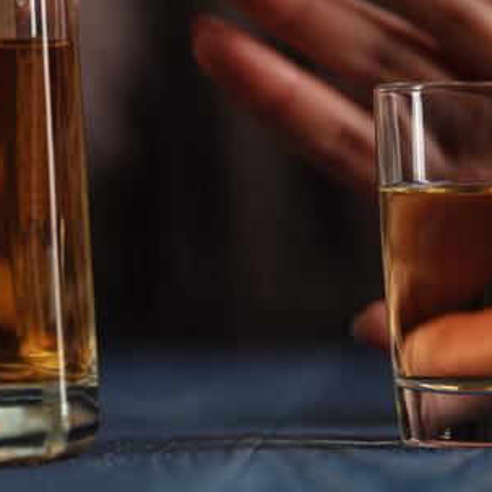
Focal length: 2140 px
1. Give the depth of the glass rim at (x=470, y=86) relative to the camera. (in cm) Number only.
47.8
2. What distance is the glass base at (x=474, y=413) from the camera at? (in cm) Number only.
48.0
